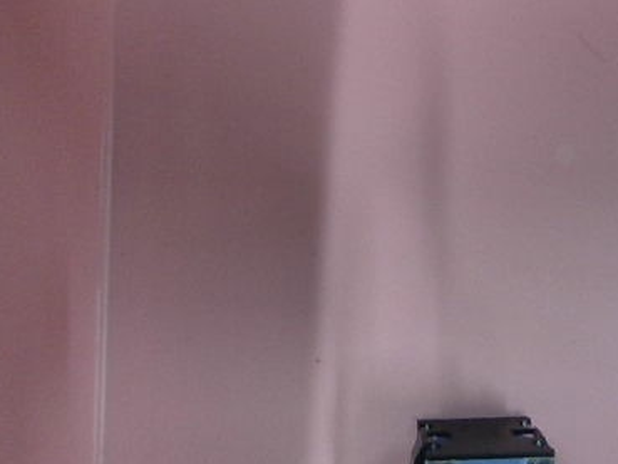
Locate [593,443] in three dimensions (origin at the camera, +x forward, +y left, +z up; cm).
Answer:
(21.2, -7.9, -5.9)

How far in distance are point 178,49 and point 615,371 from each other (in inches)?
5.74

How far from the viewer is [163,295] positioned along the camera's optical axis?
0.212m

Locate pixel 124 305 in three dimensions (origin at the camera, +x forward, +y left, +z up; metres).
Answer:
(0.213, 0.048, -0.019)

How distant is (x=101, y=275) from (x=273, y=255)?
4.5 cm

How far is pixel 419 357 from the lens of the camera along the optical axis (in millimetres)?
211

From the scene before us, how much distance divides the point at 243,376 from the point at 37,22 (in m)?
0.102

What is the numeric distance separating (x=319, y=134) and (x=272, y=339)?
5.6 cm

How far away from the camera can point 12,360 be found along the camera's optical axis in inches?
6.70

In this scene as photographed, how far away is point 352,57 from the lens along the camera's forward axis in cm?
20.2

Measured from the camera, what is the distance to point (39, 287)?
0.592 feet

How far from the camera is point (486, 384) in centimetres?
21.1

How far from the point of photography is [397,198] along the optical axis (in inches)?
8.10

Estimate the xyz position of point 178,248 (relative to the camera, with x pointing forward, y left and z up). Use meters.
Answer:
(0.210, 0.034, -0.004)

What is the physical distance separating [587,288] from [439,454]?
61 mm

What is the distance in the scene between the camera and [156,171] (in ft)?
0.682

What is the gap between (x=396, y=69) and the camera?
0.661 ft

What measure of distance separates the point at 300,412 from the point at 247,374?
0.71 inches
